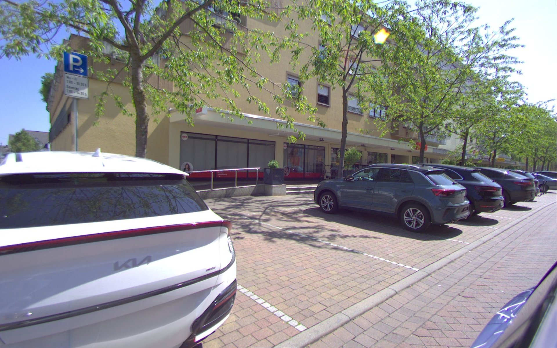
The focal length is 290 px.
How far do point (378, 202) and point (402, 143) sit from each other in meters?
16.5

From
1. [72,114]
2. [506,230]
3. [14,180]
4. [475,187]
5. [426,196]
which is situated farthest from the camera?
[72,114]

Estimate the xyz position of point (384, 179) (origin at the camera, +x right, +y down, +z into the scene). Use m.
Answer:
(2.85, 0.21, 7.50)

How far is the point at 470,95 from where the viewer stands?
17810 millimetres

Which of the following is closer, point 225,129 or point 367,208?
point 367,208

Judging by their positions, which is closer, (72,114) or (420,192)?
(420,192)

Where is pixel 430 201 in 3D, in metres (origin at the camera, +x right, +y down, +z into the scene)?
(3.79, 0.71, 6.98)

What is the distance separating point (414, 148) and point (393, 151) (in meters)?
2.14

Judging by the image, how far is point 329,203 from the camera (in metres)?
8.71

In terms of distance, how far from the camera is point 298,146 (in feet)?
62.7

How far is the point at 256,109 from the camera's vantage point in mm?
15772

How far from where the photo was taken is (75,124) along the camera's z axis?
34.6 ft

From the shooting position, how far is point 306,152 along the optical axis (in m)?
19.6

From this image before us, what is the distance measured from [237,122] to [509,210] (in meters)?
11.1

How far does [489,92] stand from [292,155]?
43.8 ft

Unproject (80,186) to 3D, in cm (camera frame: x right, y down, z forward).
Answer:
(-126, 10, 187)

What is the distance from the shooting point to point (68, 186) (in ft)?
6.02

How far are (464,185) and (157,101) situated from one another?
414 inches

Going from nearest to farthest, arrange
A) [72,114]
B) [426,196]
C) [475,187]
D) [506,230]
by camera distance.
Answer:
[426,196] < [506,230] < [475,187] < [72,114]

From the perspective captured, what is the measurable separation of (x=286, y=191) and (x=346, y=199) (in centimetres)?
467

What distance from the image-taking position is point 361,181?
312 inches

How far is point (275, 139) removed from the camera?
54.9 feet
